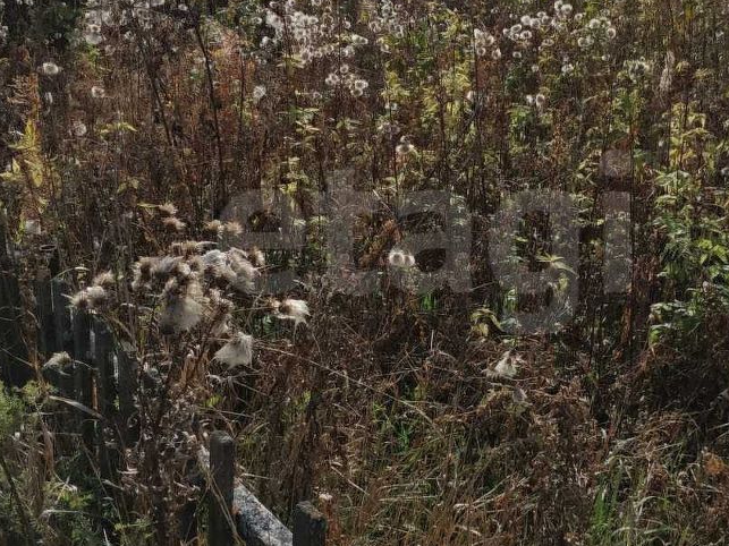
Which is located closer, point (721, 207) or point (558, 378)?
point (558, 378)

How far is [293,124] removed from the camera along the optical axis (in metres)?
4.11

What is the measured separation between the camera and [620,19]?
4824mm

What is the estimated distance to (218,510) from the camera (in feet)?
6.40

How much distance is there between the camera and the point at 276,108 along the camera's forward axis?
4.18 meters

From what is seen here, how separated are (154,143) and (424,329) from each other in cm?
132

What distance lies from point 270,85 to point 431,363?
5.41 feet

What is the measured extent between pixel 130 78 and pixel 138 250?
81 centimetres

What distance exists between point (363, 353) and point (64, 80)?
79.8 inches

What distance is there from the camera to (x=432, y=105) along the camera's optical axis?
153 inches

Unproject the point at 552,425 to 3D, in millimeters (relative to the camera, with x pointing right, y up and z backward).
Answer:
(443, -359, -2154)

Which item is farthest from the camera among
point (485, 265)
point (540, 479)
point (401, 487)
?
point (485, 265)

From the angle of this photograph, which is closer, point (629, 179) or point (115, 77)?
point (629, 179)

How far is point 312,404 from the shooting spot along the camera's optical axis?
7.33 ft

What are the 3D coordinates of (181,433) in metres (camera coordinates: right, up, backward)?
(-0.35, -0.30, -1.79)

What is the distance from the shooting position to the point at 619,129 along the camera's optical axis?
144 inches

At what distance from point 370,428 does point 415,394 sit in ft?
0.79

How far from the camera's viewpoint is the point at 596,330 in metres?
3.01

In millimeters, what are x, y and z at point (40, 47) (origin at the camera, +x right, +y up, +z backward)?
(-1392, 975, -4032)

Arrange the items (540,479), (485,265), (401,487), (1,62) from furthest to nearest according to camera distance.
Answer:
(1,62) > (485,265) > (401,487) > (540,479)

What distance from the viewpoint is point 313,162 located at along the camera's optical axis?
12.2 feet

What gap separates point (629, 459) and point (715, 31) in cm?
321

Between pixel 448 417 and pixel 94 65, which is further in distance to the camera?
pixel 94 65
